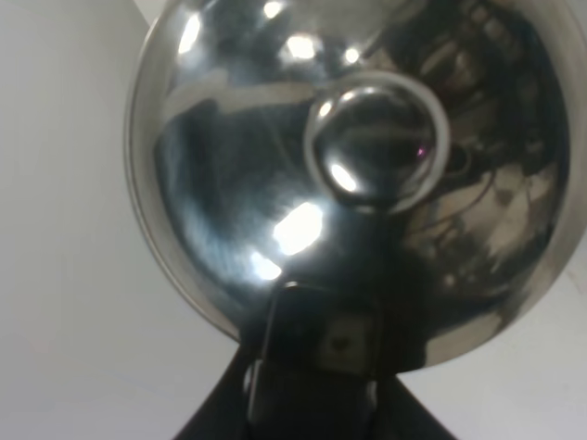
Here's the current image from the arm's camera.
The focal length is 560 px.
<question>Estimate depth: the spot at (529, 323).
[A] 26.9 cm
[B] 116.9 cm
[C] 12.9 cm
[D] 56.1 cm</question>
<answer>A</answer>
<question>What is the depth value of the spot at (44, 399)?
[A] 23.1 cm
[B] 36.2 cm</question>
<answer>B</answer>
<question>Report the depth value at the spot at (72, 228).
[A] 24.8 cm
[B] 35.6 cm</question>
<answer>B</answer>
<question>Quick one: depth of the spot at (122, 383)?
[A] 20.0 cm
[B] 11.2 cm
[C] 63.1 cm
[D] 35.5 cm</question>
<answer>D</answer>
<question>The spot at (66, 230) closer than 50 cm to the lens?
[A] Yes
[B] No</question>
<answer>A</answer>
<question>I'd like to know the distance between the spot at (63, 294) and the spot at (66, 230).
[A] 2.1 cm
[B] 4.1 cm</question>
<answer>B</answer>
